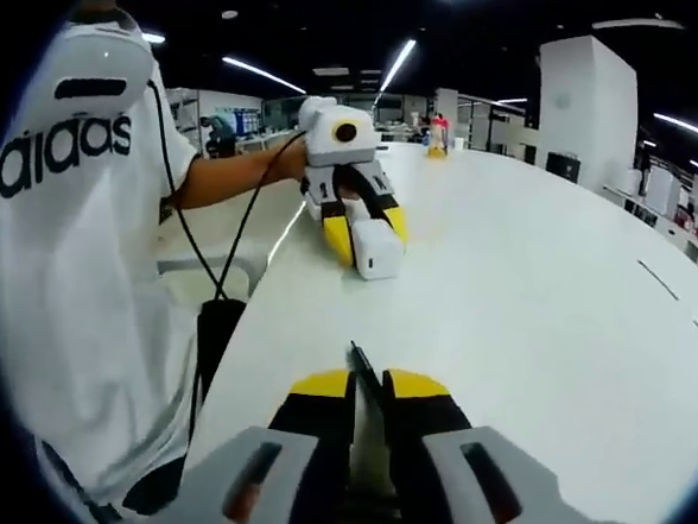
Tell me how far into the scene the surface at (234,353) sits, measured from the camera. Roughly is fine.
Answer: 15 cm
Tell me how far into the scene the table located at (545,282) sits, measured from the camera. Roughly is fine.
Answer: 20 cm
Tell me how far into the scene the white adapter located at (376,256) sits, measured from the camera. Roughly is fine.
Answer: 20 cm
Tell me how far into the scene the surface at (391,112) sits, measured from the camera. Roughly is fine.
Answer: 567 cm
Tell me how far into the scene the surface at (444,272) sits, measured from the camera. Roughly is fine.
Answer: 22 cm
